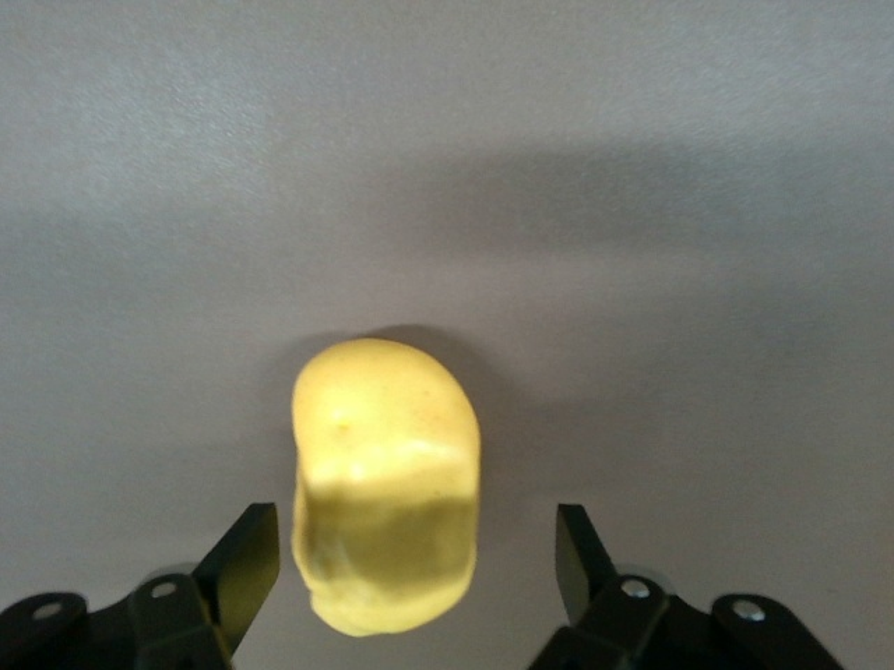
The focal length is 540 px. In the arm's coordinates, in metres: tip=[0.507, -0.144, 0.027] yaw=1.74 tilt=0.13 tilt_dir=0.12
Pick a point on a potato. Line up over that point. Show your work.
Potato: at (384, 480)
Spot straight below the gripper: (417, 545)
Offset right in the image ≈ -0.006 m
Offset up in the image ≈ 0.028 m
Image right, in the arm's axes = (cos(yaw), sin(yaw)) = (cos(1.74), sin(1.74)) = (-0.168, 0.986)
Image up, in the arm's axes = (-sin(yaw), cos(yaw)) = (-0.986, -0.168)
Move = offset right * image right + offset up * image up = -0.006 * (-0.168, 0.986) + 0.028 * (-0.986, -0.168) = (-0.027, -0.011) m
Target = tip + move = (0.507, -0.144) + (-0.027, -0.011) = (0.480, -0.155) m
Distance to move = sqrt((-0.027)^2 + (-0.011)^2) = 0.029 m
Lined up to begin with (within 0.02 m)? 0.029 >= 0.02, so no
